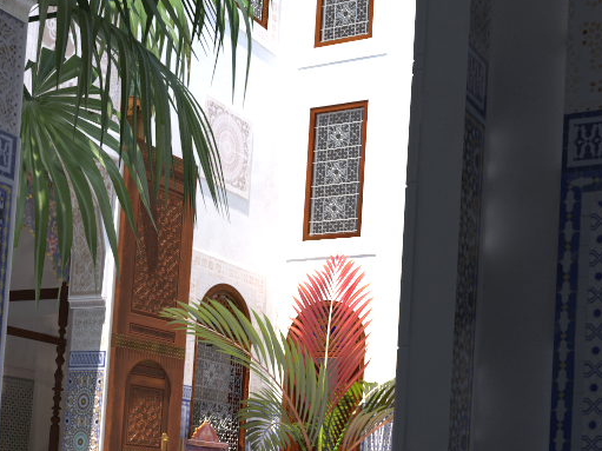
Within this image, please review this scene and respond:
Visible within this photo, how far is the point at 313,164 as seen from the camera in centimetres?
765

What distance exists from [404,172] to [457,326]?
563 centimetres

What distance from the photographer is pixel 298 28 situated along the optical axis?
7.96 meters

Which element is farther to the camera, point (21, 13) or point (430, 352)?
point (21, 13)

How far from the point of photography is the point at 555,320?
1.61m

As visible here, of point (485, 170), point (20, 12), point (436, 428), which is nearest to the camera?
point (436, 428)

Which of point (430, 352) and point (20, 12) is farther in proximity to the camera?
point (20, 12)

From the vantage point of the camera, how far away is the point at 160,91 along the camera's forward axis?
9.04ft

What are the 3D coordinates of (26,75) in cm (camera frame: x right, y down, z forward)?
(-139, -74, 559)

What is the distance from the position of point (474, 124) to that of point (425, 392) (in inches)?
20.5

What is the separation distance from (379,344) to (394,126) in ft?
4.96

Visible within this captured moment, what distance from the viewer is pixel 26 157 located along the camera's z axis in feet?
13.6

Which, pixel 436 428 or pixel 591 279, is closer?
pixel 436 428

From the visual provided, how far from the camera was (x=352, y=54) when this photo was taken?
7.65 metres

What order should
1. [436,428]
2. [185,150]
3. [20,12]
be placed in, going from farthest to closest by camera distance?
[185,150] > [20,12] > [436,428]

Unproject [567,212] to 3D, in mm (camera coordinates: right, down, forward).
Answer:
(420, -20, 1645)

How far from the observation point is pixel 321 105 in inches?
303

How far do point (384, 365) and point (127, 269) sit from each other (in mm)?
1924

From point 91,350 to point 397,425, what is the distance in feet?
15.5

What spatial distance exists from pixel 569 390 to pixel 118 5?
1635 mm

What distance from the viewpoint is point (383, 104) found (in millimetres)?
7417

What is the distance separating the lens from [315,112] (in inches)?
304

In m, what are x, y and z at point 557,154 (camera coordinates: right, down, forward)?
(0.41, -0.11, 1.69)
